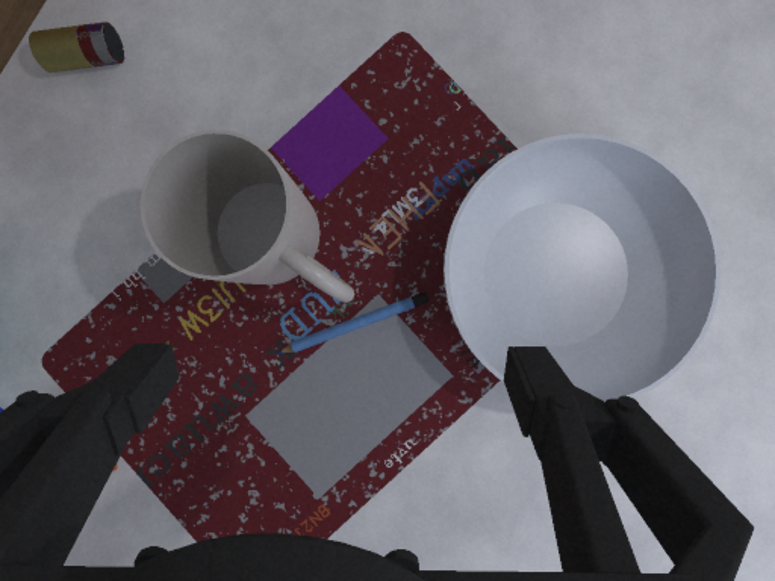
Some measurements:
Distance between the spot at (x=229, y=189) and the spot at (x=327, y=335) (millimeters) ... 119 mm
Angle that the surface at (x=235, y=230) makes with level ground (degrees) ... 0 degrees
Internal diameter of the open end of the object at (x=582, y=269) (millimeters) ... 159 mm
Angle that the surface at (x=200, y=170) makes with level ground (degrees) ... 90 degrees
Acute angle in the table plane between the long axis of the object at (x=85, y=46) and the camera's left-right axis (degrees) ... 7 degrees
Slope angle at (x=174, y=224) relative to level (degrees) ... 90 degrees
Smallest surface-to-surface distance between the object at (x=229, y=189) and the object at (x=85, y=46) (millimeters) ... 120 mm
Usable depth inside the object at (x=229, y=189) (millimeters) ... 94 mm
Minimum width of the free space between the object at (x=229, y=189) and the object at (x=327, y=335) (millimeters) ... 28 mm
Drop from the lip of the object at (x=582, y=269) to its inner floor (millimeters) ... 45 mm
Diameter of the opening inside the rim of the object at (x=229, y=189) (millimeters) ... 71 mm
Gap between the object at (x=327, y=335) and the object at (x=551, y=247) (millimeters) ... 21 mm
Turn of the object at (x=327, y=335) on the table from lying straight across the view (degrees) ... 21 degrees
